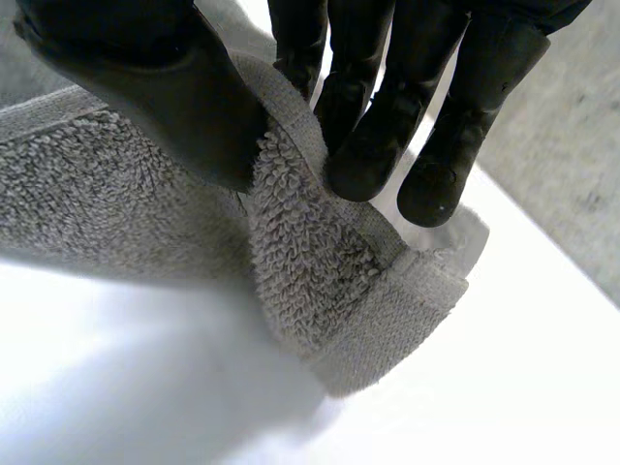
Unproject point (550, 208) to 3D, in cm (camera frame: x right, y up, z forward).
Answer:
(34.6, 2.9, 53.7)

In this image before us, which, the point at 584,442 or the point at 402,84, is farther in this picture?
the point at 584,442

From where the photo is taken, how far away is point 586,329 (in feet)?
1.28

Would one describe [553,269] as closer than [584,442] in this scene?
No

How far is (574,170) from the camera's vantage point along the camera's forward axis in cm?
51.3

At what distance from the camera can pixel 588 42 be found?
1.600ft

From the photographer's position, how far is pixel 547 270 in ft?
1.48

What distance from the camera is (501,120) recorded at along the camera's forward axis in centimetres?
57.0

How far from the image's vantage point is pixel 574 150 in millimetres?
510

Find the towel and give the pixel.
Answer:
(320, 281)

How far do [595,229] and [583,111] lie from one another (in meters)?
0.16

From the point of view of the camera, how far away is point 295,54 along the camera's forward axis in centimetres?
13.9

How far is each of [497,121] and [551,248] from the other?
0.667ft

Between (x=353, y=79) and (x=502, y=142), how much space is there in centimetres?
52.6

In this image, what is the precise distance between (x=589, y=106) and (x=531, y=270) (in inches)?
9.81

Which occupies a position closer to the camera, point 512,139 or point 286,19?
point 286,19

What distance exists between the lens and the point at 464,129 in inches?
4.43

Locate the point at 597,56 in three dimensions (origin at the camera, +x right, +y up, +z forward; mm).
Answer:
(372, 221, 484)
